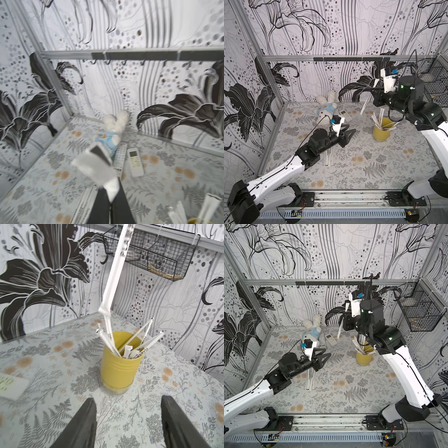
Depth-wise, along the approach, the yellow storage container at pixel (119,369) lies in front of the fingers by nine inches.
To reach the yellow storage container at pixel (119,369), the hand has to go left.
